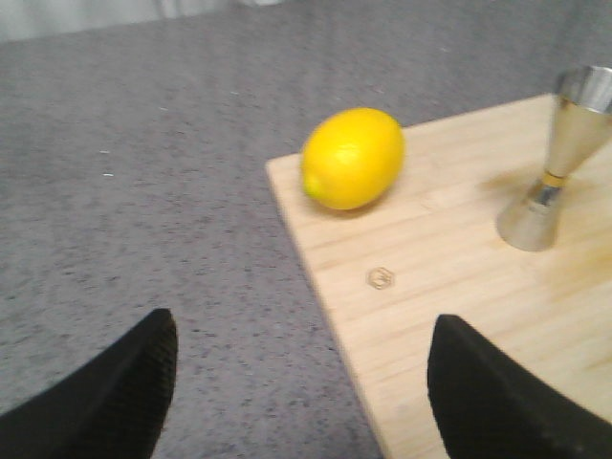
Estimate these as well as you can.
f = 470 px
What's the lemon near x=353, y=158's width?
0.071 meters.
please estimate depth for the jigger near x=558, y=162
0.275 meters.
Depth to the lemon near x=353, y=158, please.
0.300 meters.
